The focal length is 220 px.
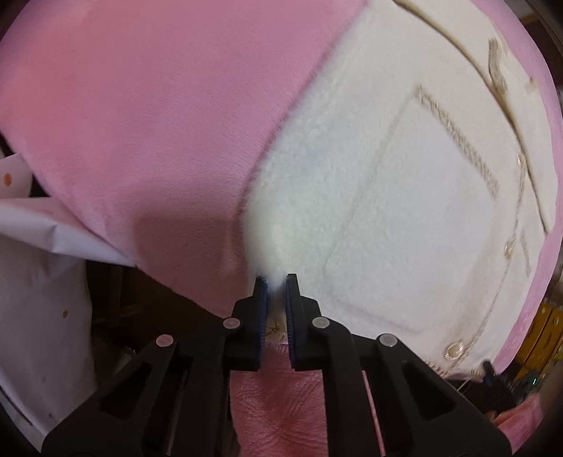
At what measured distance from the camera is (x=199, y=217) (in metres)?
0.14

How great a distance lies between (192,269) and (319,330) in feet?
0.34

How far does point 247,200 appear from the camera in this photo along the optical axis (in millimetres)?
139

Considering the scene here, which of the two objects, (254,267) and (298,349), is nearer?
(298,349)

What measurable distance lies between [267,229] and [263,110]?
0.08m

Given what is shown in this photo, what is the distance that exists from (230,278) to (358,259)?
0.302 feet

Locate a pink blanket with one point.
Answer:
[139,120]

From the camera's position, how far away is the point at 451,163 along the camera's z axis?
0.15 m

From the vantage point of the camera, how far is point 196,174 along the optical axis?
13.5 centimetres

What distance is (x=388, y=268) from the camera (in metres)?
0.16

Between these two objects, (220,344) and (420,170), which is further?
(420,170)

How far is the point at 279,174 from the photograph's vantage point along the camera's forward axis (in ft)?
0.45

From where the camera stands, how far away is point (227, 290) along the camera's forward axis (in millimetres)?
146

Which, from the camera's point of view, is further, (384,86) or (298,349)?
(384,86)

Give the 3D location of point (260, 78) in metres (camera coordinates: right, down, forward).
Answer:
(-0.015, -0.107, 0.129)

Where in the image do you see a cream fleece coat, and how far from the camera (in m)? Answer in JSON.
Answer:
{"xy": [390, 196], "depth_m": 0.147}

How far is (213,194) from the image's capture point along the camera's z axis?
0.450 feet

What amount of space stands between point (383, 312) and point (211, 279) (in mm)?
141

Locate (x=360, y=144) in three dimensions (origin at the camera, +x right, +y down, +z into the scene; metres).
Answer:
(0.055, -0.059, 0.139)
